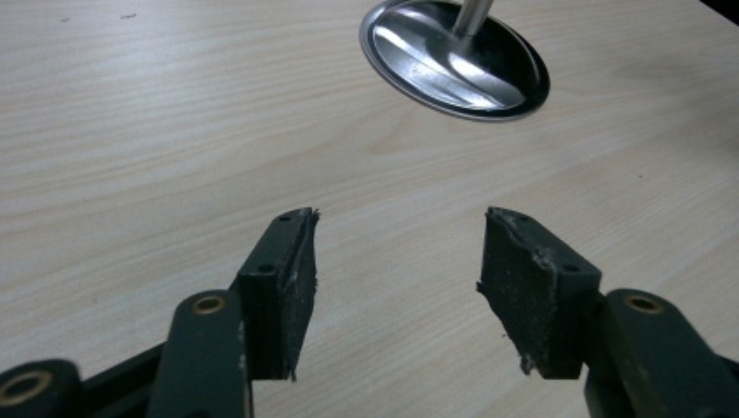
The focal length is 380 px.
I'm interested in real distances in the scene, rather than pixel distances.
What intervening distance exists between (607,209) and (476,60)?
0.452ft

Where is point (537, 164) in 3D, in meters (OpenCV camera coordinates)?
(0.106, -0.028, 0.238)

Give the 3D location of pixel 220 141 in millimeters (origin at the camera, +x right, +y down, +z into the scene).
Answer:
(-78, -35, 197)

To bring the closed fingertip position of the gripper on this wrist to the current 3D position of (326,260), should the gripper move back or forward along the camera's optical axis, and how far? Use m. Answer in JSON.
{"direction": "forward", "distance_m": 0.059}

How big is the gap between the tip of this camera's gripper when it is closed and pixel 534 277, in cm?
4.5

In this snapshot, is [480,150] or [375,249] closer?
[375,249]

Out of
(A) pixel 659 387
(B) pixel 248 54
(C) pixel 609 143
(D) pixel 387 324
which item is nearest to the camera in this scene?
(A) pixel 659 387

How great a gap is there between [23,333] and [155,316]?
0.04 metres

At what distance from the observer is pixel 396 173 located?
211 millimetres

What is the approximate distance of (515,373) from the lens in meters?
0.16

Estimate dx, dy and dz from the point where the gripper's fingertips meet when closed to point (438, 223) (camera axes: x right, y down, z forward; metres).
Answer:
(0.026, 0.000, 0.084)

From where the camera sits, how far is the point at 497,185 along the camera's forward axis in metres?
0.22

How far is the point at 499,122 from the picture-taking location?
25.4 cm

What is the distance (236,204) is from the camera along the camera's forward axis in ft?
0.59

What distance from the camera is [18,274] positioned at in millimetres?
142

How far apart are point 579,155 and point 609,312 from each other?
0.723ft

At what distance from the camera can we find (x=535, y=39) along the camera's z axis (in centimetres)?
33.0

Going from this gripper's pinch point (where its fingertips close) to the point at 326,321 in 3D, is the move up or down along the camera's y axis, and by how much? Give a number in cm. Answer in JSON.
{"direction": "down", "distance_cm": 3.9}

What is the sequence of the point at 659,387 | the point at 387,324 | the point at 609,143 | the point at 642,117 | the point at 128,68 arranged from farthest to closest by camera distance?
the point at 642,117, the point at 609,143, the point at 128,68, the point at 387,324, the point at 659,387

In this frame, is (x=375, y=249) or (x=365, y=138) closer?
(x=375, y=249)

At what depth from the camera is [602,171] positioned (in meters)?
0.25

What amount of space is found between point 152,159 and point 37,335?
8.6cm

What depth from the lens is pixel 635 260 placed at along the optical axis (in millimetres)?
211

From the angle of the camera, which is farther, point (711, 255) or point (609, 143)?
point (609, 143)

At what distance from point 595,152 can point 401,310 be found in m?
0.19

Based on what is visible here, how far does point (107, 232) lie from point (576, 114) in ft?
0.99

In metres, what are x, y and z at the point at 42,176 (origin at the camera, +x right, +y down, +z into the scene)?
(-0.144, -0.014, 0.166)
